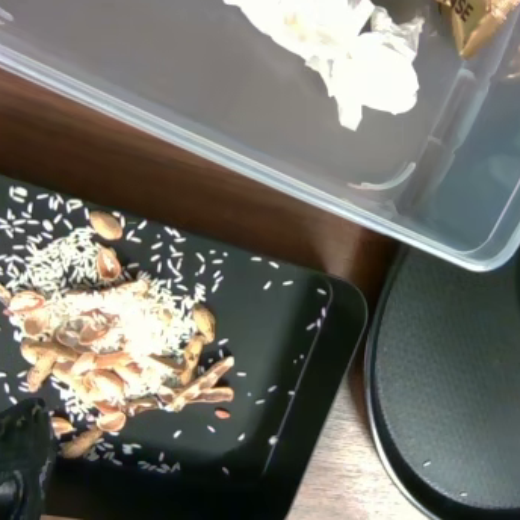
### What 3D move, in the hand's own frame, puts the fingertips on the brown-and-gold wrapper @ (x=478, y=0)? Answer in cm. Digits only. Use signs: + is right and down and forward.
10.5, -7.7, 24.4

